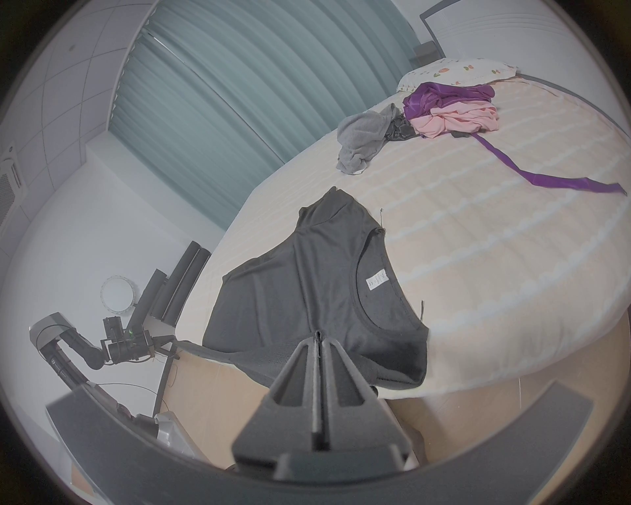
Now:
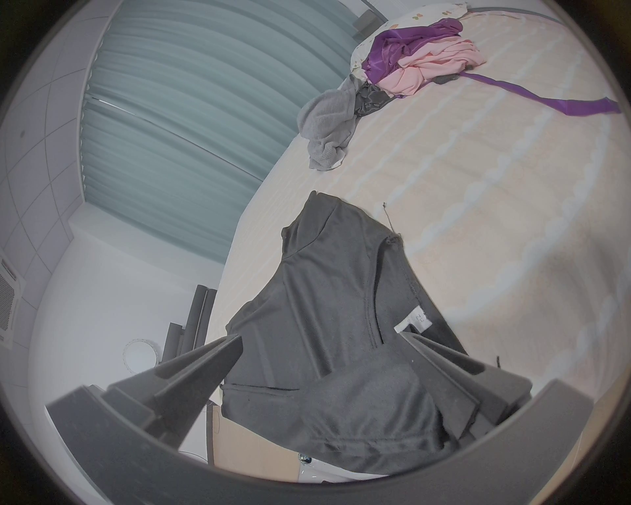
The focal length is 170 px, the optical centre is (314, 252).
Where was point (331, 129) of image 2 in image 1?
[362, 144]
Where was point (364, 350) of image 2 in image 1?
[344, 291]
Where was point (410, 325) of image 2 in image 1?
[375, 279]
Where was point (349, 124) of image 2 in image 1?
[377, 144]
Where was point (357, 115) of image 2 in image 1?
[386, 139]
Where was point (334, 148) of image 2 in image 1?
[360, 159]
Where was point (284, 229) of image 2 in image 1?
[302, 208]
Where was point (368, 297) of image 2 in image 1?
[355, 261]
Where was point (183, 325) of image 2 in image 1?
[168, 275]
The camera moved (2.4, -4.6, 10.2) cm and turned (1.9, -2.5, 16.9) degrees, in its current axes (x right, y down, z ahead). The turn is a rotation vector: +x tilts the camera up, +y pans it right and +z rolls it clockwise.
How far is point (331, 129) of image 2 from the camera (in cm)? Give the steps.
In image 1: (362, 144)
Lens distortion: too large to triangulate
Depth by eye ~ 34.7 cm
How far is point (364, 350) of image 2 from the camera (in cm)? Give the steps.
In image 1: (344, 291)
Lens distortion: too large to triangulate
Depth by eye ~ 15.2 cm
